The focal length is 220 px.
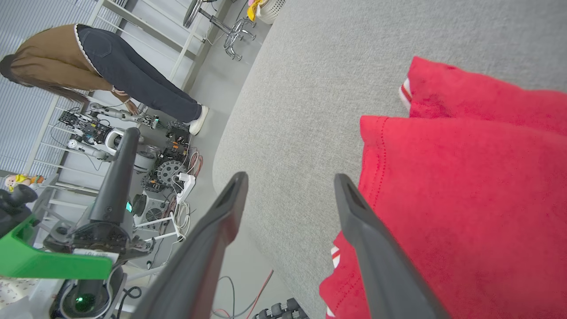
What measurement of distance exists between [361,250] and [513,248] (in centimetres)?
9.2

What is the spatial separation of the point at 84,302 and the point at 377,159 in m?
0.290

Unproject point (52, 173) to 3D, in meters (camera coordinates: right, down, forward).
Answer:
(-2.193, 0.137, 1.961)

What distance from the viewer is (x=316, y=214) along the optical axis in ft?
0.701

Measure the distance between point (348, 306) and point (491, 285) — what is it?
0.085m

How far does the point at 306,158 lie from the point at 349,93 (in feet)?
0.266

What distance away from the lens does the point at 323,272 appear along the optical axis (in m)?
0.193

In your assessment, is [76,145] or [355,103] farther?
[76,145]

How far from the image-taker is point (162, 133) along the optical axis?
5.801 ft

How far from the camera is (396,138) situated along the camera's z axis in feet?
0.486

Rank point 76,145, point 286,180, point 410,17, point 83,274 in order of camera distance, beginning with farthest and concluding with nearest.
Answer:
point 76,145 > point 286,180 > point 410,17 > point 83,274

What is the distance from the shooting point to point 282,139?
0.944 ft

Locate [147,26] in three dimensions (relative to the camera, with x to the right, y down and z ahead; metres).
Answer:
(-1.394, -1.353, 2.164)

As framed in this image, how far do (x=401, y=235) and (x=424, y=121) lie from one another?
7.5 cm

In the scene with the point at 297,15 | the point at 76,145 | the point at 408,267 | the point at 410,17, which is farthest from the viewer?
the point at 76,145

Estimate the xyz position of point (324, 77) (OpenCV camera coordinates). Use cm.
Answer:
(4.9, -9.7, 25.9)

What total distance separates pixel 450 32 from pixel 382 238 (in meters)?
0.180

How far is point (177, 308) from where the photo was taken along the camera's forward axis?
2.07 inches

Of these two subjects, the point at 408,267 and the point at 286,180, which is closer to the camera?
the point at 408,267

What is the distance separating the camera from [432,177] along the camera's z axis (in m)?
0.134

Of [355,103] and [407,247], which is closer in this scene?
[407,247]

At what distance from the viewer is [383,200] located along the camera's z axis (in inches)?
5.93

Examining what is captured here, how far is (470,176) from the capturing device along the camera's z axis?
122 mm
